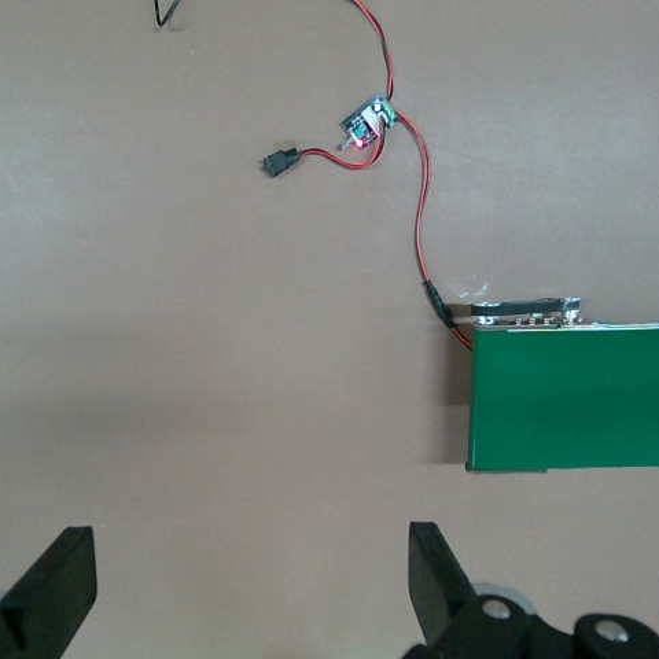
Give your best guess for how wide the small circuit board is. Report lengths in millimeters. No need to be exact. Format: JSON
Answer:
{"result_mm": 35}
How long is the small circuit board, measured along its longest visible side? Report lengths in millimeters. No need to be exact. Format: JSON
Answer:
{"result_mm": 61}
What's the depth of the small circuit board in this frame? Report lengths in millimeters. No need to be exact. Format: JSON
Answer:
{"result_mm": 547}
